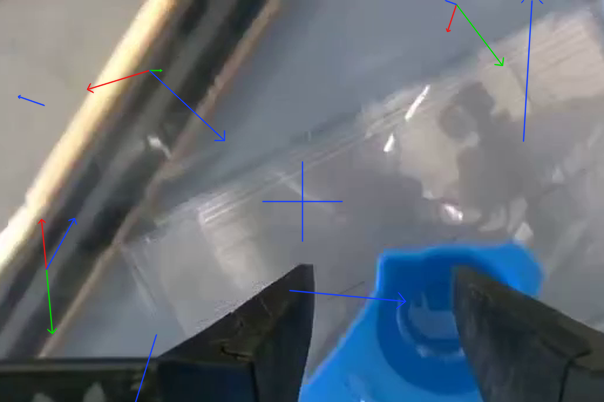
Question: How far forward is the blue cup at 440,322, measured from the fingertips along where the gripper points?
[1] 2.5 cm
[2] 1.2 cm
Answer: 2

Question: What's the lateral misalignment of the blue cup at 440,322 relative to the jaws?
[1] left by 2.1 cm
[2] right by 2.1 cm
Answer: 2

